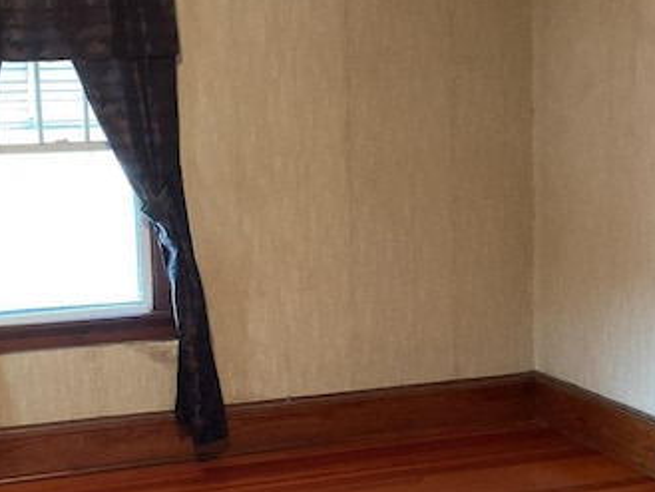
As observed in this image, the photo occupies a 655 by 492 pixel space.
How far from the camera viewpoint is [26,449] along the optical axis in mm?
4727

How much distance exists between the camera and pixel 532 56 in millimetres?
5418

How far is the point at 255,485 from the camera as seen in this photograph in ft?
15.3

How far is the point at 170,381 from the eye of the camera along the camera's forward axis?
496 cm

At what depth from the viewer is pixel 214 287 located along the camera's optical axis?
4.99 m

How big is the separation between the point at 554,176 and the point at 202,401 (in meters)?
1.94

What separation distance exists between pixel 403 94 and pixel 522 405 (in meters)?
1.61

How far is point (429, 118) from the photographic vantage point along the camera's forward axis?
5.27 metres

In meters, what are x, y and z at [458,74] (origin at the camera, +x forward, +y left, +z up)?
(5.30, -0.61, 0.80)

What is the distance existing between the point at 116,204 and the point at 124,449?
1078 mm

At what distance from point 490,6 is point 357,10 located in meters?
0.67

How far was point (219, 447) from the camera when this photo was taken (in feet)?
16.5

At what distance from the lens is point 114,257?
4.92 m

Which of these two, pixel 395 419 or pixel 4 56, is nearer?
pixel 4 56

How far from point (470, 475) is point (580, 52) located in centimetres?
190

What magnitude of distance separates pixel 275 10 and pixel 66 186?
1.20 m

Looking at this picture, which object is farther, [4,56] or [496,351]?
[496,351]

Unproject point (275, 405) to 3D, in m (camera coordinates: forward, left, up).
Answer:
(5.11, 0.24, -0.73)

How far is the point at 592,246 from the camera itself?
16.6 ft

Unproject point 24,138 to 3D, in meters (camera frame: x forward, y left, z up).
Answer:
(4.71, 1.28, 0.46)
